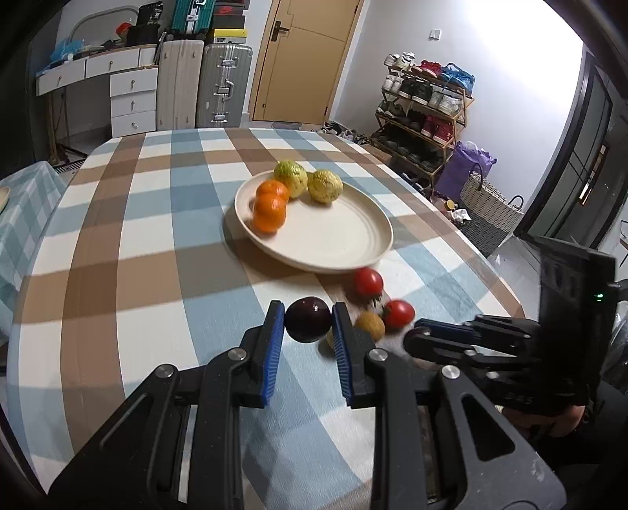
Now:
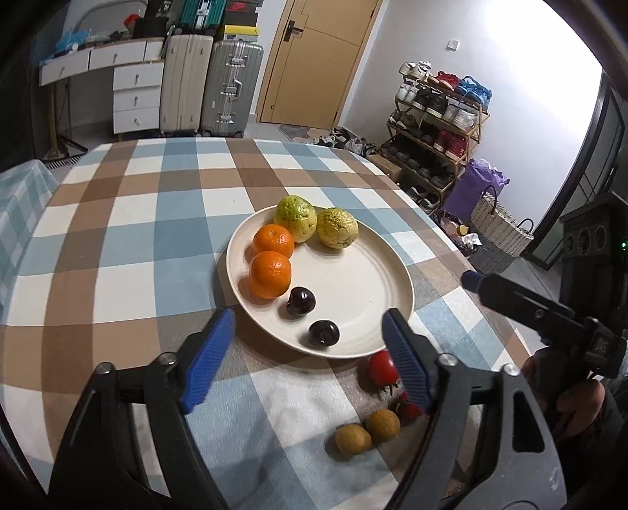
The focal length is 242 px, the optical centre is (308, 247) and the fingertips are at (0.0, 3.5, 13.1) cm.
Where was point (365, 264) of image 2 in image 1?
[350, 214]
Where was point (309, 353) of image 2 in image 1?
[302, 268]
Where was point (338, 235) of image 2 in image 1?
[325, 189]
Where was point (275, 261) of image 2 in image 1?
[273, 198]
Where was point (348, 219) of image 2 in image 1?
[333, 177]
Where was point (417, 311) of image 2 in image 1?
[397, 249]
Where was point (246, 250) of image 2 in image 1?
[250, 202]
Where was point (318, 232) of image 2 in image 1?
[309, 189]
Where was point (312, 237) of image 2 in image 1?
[304, 194]
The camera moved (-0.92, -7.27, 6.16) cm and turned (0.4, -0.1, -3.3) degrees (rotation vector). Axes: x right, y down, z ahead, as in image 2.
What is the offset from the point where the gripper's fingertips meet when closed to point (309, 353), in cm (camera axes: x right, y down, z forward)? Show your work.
Match in image 1: (302, 268)
Lens distortion: too large to triangulate
Estimated depth: about 19.1 cm
Right of the camera: about 0.1 cm
Down from the camera: about 9.0 cm
From the fingertips = (right, down, depth) - fingertips = (0.1, 9.0, 19.1) - (0.0, 3.5, 13.1) = (0.1, 5.5, 6.0) cm
Between the fingers? no
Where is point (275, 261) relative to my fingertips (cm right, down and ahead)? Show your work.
Match in image 1: (273, 198)
Lens distortion: small
Corrected for the turn = (273, 198) rotated by (-0.4, 0.1, 3.3) degrees = (276, 198)
Parallax in y = 198 - 261 = -63 px
Pixels from centre = 198 - 247 = -49 px
Depth = (focal length * move down - pixels from centre * move ahead) / parallax = (242 * (-7.27) - (-49) * 6.16) / (-63) = (-1759.34 - (-301.84)) / (-63) = -1457.5 / (-63) = 23.1 cm
Right of the camera = (x - centre x) * depth / focal length = (275 - 308) * 23.1 / 242 = -3.2 cm
Down from the camera = (y - centre y) * depth / focal length = (261 - 247) * 23.1 / 242 = 1.3 cm
From the fingertips = (right, down, depth) - fingertips = (-3.2, 1.3, 23.1) - (0.0, 3.5, 13.1) = (-3.2, -2.2, 10.0) cm
Between the fingers? no
